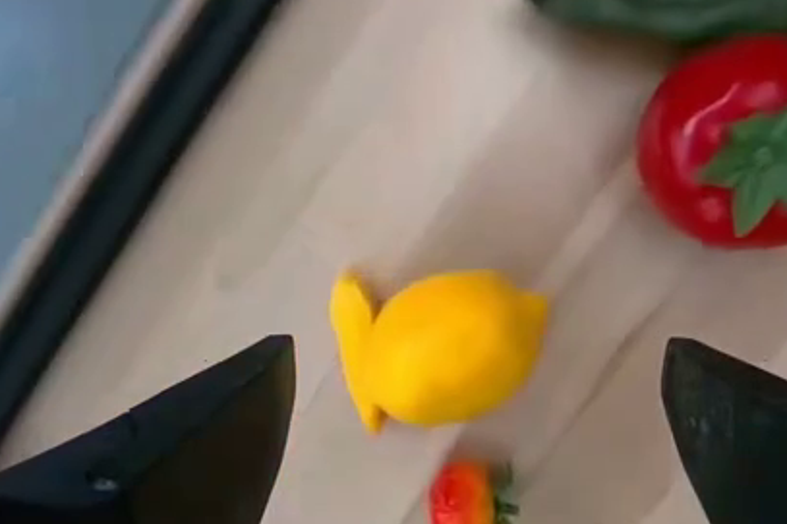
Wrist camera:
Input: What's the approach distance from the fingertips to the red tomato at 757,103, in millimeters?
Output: Approximately 92 mm
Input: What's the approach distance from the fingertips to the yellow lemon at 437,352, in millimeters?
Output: Approximately 90 mm
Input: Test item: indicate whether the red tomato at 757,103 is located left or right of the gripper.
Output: Right
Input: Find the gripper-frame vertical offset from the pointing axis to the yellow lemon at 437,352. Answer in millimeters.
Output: Down: 48 mm
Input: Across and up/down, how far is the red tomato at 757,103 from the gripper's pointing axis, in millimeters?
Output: Right: 86 mm; up: 34 mm
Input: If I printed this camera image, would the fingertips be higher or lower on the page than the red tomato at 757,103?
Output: Lower
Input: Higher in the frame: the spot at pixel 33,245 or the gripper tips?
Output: The spot at pixel 33,245
